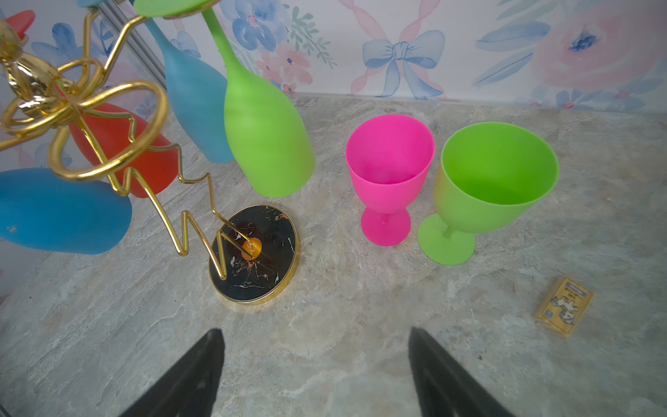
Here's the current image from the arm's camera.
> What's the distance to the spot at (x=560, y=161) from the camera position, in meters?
Maybe 0.349 meters.
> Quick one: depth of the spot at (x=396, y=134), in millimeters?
Estimated at 256 millimeters.
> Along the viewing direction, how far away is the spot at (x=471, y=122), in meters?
The spot at (x=471, y=122) sits about 0.415 meters away.
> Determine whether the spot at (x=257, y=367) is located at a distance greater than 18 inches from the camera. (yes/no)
no
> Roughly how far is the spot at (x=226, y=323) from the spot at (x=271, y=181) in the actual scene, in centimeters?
About 24.0 centimeters.
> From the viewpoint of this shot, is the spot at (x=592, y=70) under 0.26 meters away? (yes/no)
no
